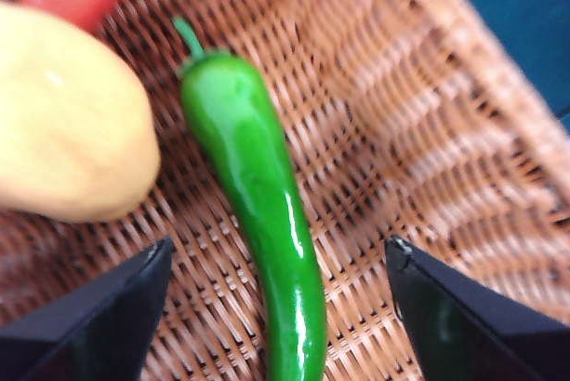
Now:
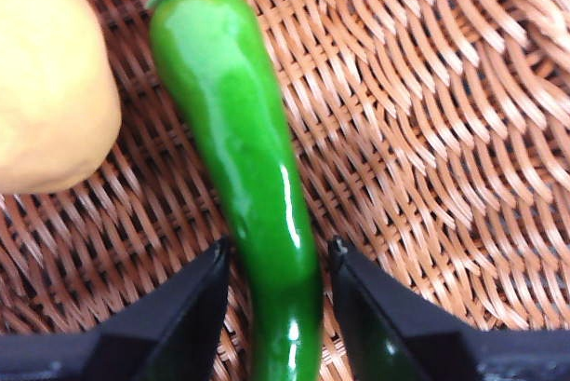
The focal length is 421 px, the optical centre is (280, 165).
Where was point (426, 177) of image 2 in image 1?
[409, 198]
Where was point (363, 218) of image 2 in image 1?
[358, 234]
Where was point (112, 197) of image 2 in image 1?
[151, 224]
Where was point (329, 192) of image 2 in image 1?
[329, 213]
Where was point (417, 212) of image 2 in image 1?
[403, 228]
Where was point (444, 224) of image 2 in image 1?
[426, 237]
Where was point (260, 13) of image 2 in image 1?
[266, 71]
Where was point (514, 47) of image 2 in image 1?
[465, 92]
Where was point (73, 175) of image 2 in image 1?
[124, 206]
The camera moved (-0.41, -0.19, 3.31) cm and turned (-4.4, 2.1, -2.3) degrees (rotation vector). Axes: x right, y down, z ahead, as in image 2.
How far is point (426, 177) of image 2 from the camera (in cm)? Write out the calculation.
Match in image 1: (409, 198)
Lens distortion: small
Corrected for the turn = (409, 198) rotated by (4.4, -2.1, 2.3) degrees = (391, 170)
Shift in x = 391 − 426 = -35 px
Pixels from centre = 391 − 280 = 111 px
Depth = (focal length × move right − pixels from centre × move ahead) / shift = (421 × (-0.41) − 111 × 3.31) / (-35) = (-172.61 − 367.41) / (-35) = -540.02 / (-35) = 15.4 cm
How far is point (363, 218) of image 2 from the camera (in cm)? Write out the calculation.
Match in image 1: (358, 234)
Lens distortion: small
Corrected for the turn = (358, 234) rotated by (4.4, -2.1, 2.3) degrees = (339, 204)
Shift in x = 339 − 363 = -24 px
Pixels from centre = 339 − 280 = 59 px
Depth = (focal length × move right − pixels from centre × move ahead) / shift = (421 × (-0.41) − 59 × 3.31) / (-24) = (-172.61 − 195.29) / (-24) = -367.9 / (-24) = 15.3 cm
